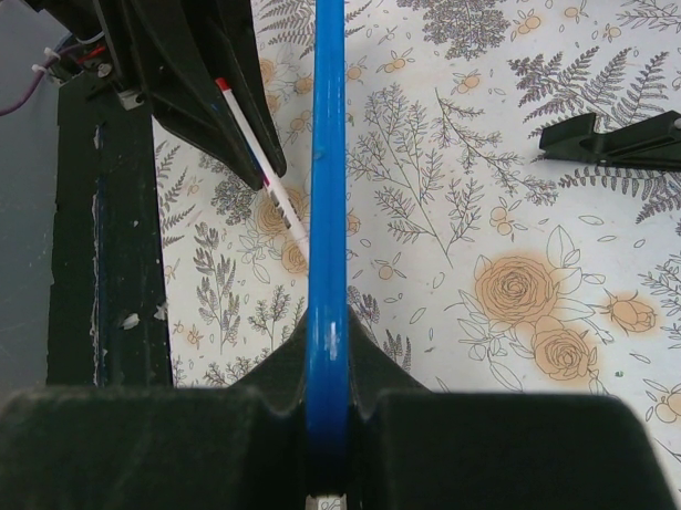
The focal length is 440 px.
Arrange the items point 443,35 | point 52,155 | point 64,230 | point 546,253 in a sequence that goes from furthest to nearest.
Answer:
1. point 52,155
2. point 64,230
3. point 443,35
4. point 546,253

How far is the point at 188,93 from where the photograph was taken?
0.242m

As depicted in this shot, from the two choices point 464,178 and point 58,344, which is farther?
point 58,344

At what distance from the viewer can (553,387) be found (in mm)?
220

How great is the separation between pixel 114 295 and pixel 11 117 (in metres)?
0.345

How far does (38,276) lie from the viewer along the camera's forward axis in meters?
0.398

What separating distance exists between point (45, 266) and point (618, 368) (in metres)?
0.454

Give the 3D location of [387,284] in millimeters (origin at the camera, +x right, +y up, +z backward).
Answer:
(29, -19, -272)

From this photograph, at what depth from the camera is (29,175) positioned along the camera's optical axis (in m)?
0.466

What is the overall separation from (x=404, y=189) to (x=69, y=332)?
29.8cm

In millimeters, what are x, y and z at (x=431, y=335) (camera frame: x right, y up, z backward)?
(52, -47, -251)

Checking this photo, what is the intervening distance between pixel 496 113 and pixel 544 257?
0.105 meters

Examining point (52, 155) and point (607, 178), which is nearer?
point (607, 178)

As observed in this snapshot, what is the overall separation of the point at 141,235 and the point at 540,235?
310 mm

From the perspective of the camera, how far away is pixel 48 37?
57.3 centimetres

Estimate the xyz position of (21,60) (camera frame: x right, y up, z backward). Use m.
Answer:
(-0.428, 0.262, -0.575)

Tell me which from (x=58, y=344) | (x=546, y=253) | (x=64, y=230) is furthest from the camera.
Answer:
(x=64, y=230)

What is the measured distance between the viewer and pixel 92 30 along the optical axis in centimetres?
48.0

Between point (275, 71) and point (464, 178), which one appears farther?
point (275, 71)

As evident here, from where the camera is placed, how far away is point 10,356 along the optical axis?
0.372 metres

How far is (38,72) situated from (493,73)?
1.780 ft

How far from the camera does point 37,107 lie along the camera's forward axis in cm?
51.3

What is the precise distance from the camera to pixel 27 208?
0.444m
